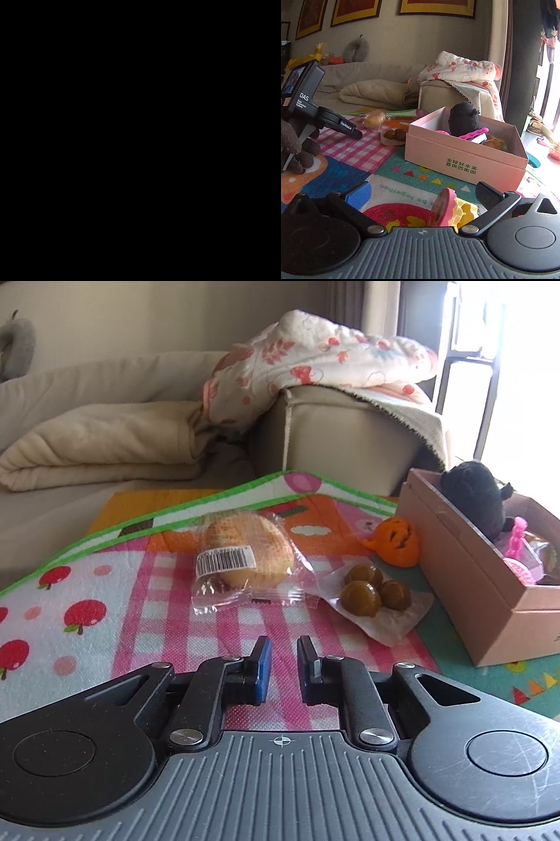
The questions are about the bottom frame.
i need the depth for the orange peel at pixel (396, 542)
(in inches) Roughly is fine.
10 inches
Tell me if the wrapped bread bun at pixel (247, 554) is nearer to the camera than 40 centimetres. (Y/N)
Y
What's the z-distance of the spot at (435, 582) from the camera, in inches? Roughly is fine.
9 inches
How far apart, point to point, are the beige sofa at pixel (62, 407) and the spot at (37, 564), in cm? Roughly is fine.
67 centimetres
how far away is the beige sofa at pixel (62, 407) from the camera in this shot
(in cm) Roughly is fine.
73 centimetres
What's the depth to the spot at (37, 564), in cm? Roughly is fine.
37 centimetres
